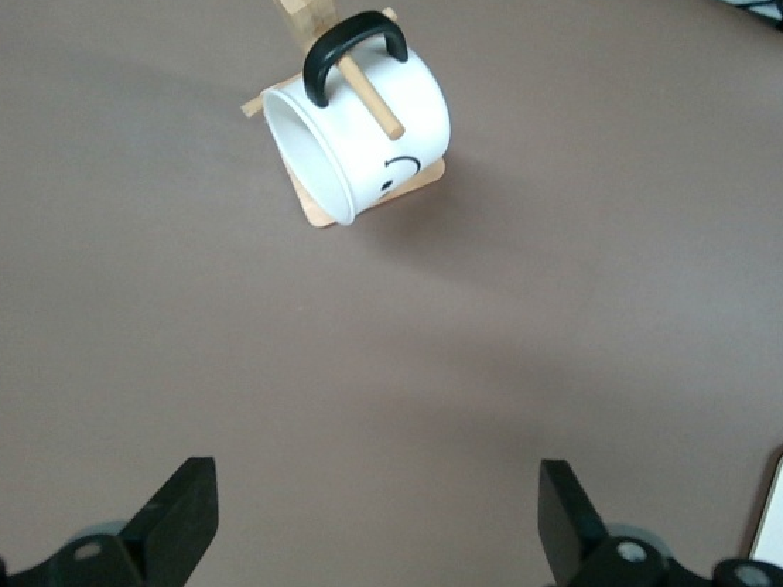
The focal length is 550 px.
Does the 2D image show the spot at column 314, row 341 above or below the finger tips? above
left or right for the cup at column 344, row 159 left
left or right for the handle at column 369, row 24 left
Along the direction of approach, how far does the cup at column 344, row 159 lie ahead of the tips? 15.9 cm
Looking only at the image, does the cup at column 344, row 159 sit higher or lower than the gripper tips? higher
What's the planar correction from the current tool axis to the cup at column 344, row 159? left 2.9 cm, then up 11.9 cm
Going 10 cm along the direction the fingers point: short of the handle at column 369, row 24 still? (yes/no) yes
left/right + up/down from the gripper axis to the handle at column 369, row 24 left 1.3 cm, then up 18.6 cm
